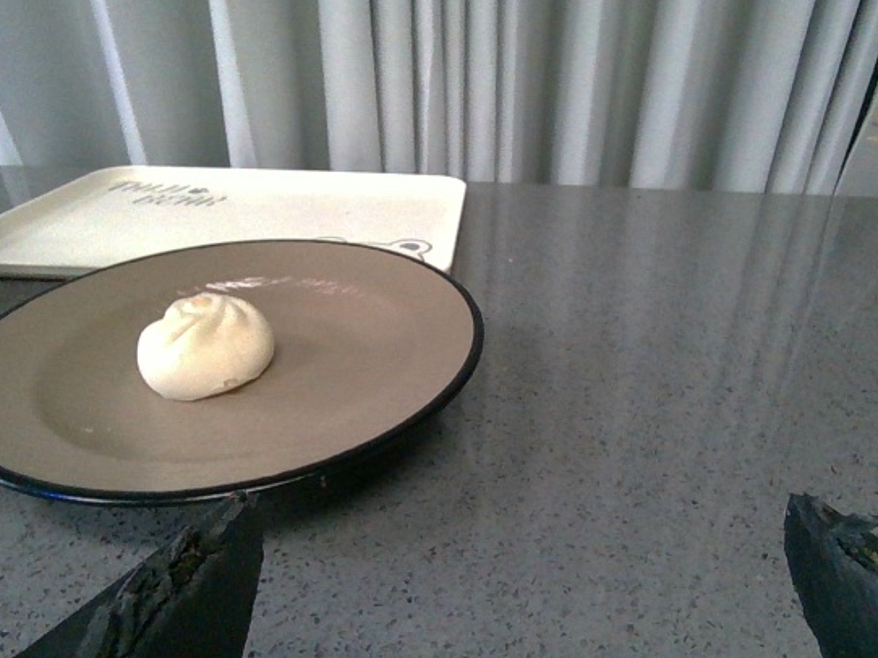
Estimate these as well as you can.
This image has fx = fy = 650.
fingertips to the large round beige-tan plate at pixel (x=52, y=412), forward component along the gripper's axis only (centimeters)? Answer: 13.6 cm or so.
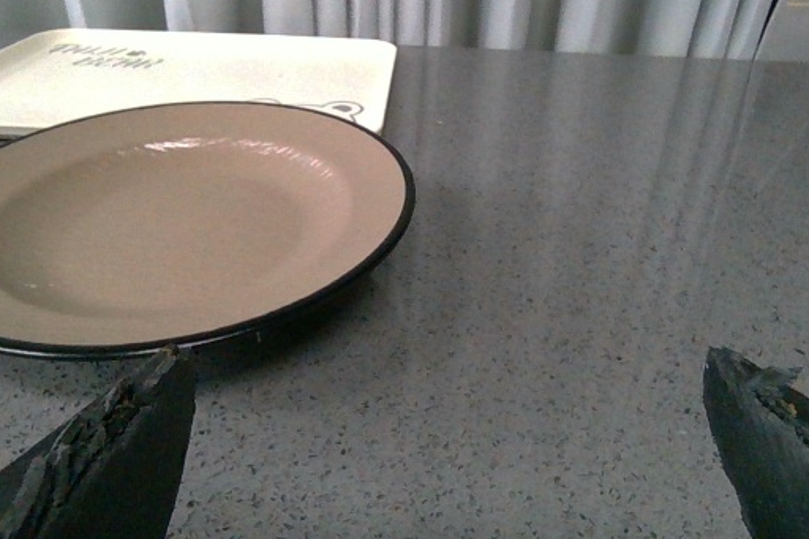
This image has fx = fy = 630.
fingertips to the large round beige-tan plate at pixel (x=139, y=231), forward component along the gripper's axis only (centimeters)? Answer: 19.5 cm or so.
